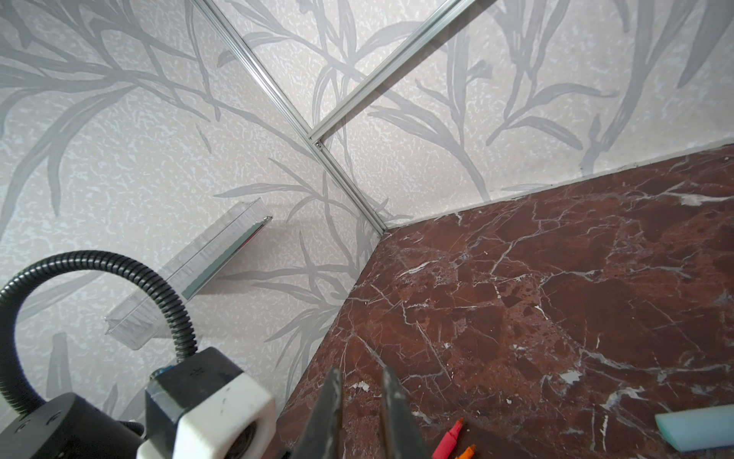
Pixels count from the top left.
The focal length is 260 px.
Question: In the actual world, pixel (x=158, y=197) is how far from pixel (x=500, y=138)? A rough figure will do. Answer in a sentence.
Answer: I get 78cm.

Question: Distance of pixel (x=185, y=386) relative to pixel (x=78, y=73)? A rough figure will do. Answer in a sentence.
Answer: I get 76cm.

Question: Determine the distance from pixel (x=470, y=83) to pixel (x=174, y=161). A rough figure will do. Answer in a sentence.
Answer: I get 69cm.

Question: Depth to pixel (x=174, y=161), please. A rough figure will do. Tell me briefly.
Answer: About 62cm.

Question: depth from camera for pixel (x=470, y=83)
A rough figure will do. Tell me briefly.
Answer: Around 53cm.

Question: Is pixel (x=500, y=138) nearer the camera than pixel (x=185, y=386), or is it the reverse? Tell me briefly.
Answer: Pixel (x=185, y=386), I think.

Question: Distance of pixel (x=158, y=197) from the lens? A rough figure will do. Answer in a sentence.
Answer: That's 59cm.

